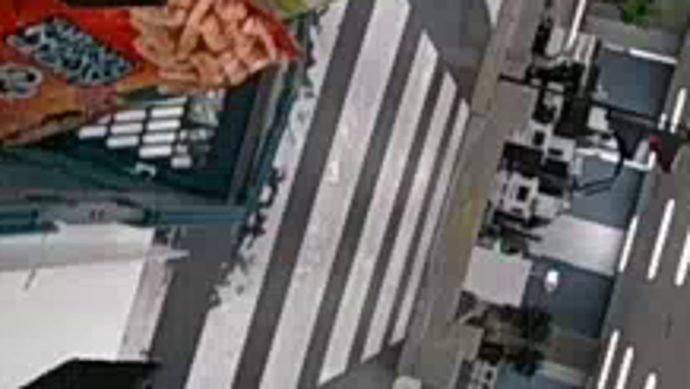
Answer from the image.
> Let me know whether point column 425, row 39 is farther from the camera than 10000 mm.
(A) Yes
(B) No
B
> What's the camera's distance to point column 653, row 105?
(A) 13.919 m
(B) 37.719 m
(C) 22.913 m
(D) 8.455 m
A
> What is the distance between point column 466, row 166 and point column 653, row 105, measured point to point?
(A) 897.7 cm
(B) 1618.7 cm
A
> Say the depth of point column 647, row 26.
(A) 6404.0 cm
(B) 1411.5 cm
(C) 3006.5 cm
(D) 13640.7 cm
B
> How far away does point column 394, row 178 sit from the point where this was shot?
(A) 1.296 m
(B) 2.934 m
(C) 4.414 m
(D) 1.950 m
C
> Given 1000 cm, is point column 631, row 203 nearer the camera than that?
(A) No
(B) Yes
A
